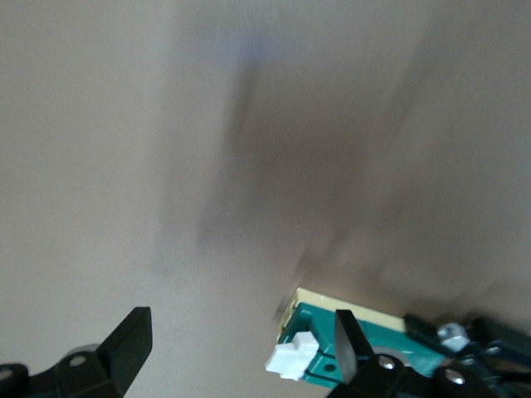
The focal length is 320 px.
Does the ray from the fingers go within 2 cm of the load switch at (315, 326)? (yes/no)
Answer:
No.
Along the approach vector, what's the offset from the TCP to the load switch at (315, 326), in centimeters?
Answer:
Looking down the gripper's axis, the fingertips are behind the load switch at (315, 326) by 4.7 cm.
